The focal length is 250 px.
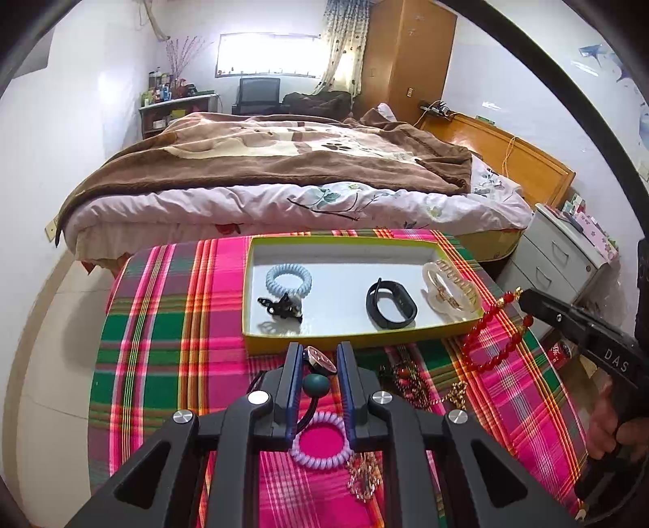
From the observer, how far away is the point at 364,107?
200.9cm

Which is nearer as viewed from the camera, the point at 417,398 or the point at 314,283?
the point at 417,398

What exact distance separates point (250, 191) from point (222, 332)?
44.5 centimetres

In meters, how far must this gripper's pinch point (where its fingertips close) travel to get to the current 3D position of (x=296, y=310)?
0.125

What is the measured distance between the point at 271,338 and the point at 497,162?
1.750m

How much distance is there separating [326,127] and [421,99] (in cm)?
98.4

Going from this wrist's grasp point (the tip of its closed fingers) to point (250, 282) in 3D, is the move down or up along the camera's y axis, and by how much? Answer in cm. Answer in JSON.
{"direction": "up", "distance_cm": 3.6}

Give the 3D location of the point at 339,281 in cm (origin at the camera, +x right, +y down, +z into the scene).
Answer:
(2.2, -0.3, 31.3)

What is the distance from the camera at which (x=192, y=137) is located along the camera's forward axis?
0.805 m

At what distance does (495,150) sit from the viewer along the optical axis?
1.175 meters

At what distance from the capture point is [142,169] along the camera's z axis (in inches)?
21.60

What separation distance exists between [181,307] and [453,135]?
2.099 metres

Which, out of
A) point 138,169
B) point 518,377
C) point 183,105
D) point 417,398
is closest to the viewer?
point 417,398

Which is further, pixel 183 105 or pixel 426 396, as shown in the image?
pixel 183 105

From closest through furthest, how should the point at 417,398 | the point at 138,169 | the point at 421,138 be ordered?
1. the point at 417,398
2. the point at 138,169
3. the point at 421,138

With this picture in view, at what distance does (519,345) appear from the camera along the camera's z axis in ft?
0.889

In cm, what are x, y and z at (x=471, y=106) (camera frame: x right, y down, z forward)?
(117.6, -139.9, 131.9)

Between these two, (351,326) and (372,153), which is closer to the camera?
(351,326)

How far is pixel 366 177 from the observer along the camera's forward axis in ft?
2.555

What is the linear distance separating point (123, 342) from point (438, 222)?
82.5 centimetres

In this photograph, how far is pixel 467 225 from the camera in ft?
2.551

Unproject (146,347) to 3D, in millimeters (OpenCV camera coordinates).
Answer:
(-182, 66, 206)

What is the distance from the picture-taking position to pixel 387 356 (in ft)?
0.805

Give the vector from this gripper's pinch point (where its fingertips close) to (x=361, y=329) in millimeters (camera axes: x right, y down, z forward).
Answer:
(42, 14, 133)

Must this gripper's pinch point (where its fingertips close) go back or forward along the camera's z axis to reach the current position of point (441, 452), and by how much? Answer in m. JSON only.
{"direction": "back", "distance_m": 0.074}

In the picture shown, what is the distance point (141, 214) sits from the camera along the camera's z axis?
482 millimetres

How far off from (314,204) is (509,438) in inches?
24.12
